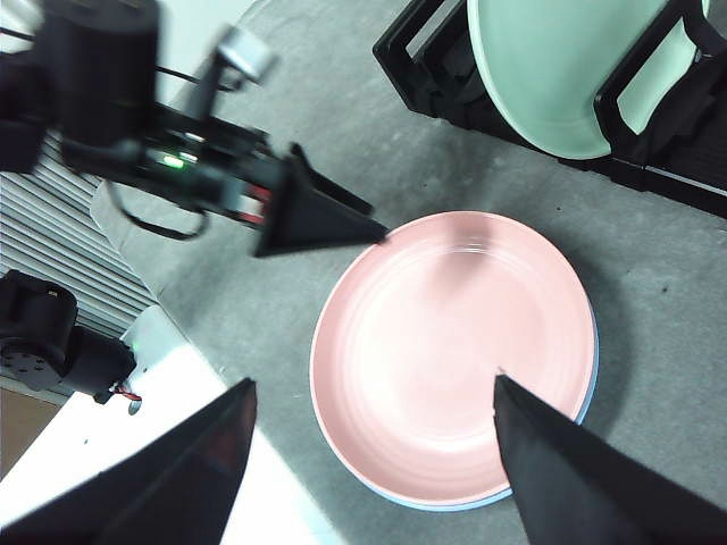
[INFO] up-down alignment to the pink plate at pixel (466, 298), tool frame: 84 mm down
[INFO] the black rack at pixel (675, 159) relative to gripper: 200 mm right, 18 mm up and 241 mm forward
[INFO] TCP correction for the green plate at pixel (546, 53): 111 mm right and 83 mm up
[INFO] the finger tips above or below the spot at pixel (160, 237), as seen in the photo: Below
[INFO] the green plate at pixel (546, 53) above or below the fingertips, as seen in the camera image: Above
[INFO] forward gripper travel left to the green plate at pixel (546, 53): 252 mm
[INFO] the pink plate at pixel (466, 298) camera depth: 379 mm
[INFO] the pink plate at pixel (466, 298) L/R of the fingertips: Right
